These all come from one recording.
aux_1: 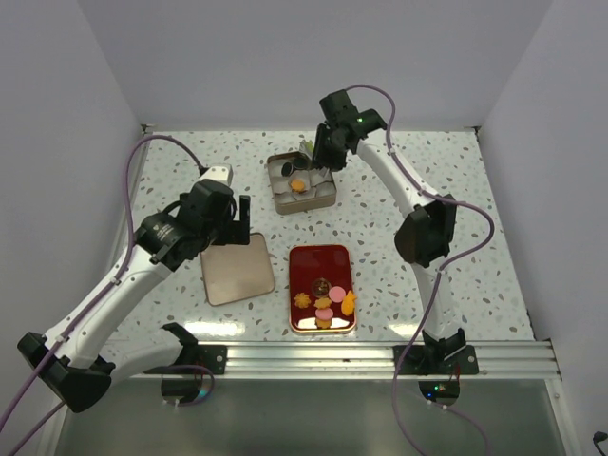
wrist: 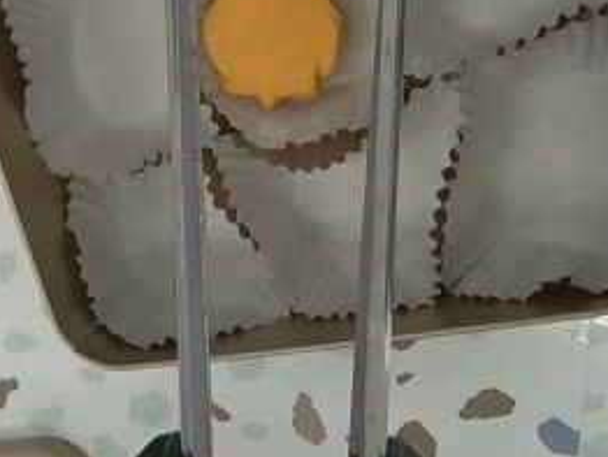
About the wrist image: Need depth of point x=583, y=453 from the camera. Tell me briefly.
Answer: 11.7 inches from the camera.
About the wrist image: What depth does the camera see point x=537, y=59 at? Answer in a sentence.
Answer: It's about 10.4 inches away.
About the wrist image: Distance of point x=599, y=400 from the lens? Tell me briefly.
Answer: About 11.5 inches.
